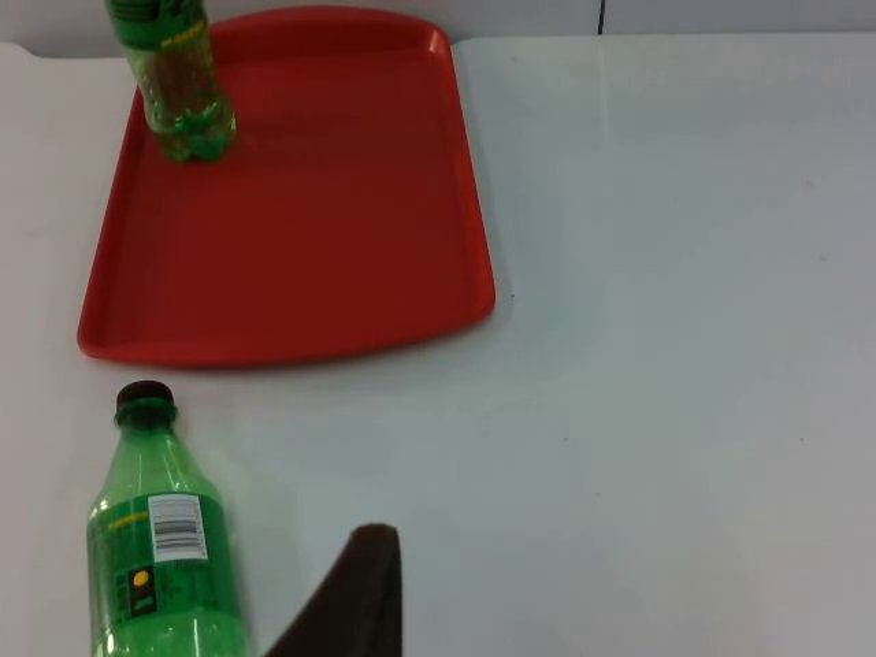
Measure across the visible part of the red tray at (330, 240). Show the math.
Physical size ~ 26.0 cm
Edge pixels: (105, 212), (470, 160)
Size in pixels = sqrt((470 - 105)**2 + (212 - 160)**2) = 369 px
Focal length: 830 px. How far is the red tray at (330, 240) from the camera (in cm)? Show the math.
Distance = focal length * physical size / size in pixels = 830 * 26.0 / 369 = 58.5 cm
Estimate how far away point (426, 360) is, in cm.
50.2
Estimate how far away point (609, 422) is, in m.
0.47
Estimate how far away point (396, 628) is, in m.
0.10
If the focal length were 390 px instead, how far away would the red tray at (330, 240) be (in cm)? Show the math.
Distance = focal length * physical size / size in pixels = 390 * 26.0 / 369 = 27.5 cm
